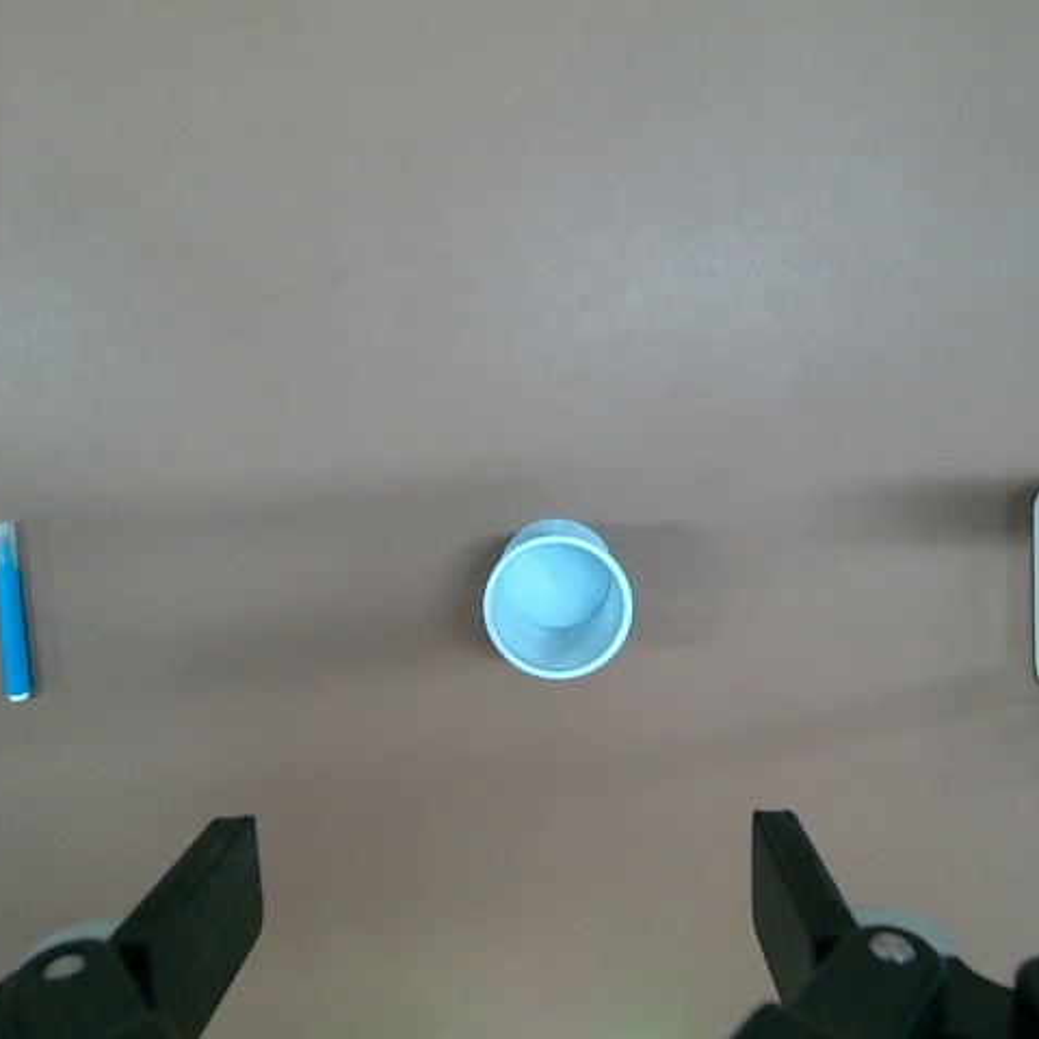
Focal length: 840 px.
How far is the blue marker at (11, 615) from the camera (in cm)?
61.1
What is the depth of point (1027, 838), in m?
0.640
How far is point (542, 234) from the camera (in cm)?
56.1
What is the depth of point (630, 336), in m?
0.573
